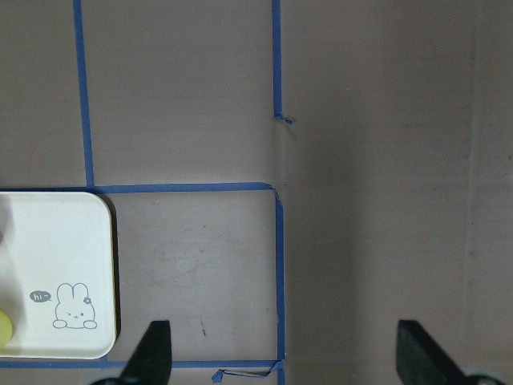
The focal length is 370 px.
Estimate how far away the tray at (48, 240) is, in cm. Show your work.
Real size ≈ 22.7 cm
Opposite edges: (60, 191), (60, 358)
Size in pixels = 358 − 191 = 167 px
Distance from the camera = focal length × real size / size in pixels = 370 × 22.7 / 167 = 50.3 cm
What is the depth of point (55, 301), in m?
0.491
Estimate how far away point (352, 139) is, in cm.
46.1
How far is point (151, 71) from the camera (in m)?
0.455
